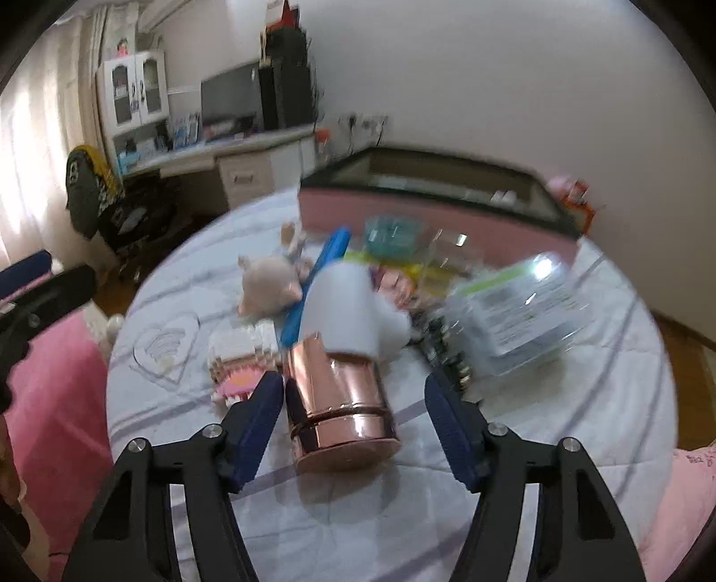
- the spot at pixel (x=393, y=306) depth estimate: 14.3 centimetres
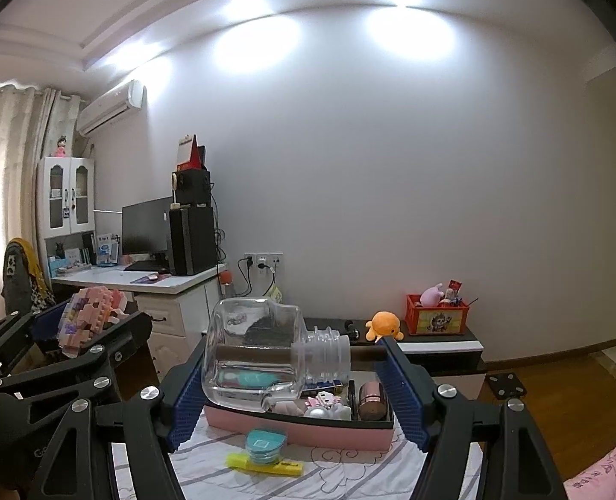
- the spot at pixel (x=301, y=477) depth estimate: 23.7 centimetres
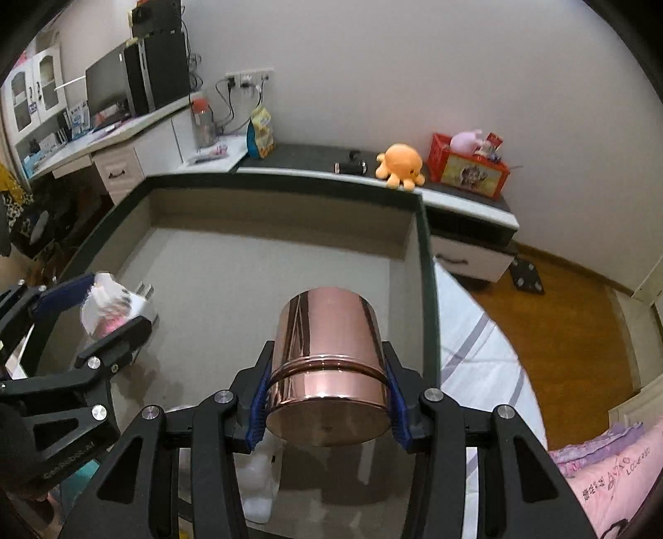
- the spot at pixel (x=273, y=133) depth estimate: 106.4 centimetres
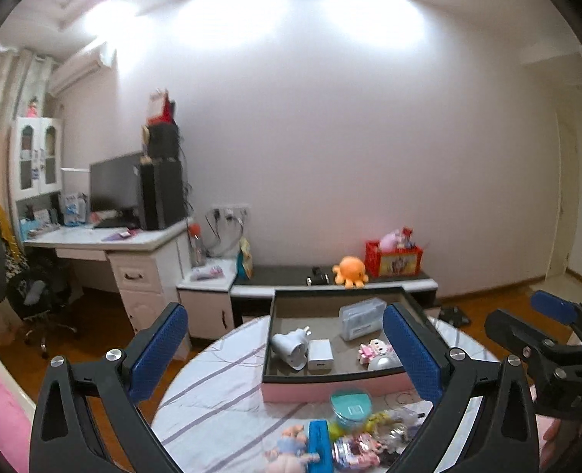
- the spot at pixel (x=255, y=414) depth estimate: 24.6 centimetres
